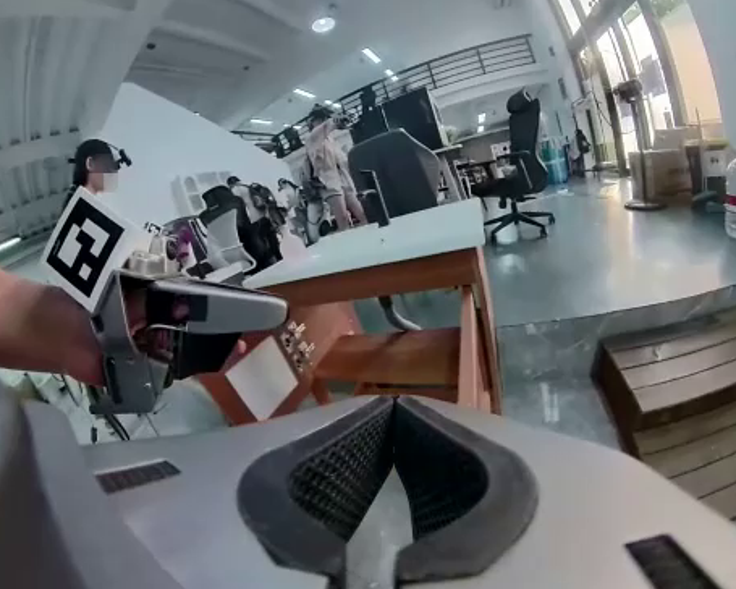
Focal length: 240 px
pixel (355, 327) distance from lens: 1.052 metres
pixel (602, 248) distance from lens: 1.041 metres
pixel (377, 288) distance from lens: 0.506 metres
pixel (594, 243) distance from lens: 1.127 metres
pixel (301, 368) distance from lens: 0.747 metres
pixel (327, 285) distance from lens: 0.554 metres
